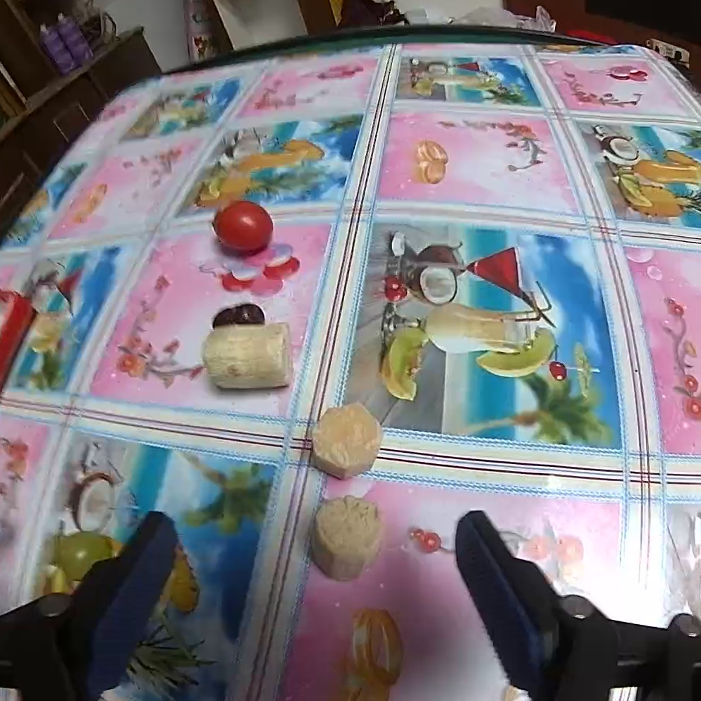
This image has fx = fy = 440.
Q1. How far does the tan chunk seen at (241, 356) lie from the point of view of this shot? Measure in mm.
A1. It's roughly 183 mm from the lens.

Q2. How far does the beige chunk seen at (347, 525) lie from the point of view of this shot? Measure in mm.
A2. It's roughly 145 mm from the lens.

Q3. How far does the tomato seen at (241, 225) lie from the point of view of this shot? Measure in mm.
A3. It's roughly 224 mm from the lens.

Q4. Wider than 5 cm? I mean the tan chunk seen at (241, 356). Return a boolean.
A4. False

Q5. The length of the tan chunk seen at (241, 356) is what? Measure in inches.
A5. Looks like 1.5 in.

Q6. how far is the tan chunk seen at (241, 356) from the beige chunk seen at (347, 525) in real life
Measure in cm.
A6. That's roughly 8.4 cm.

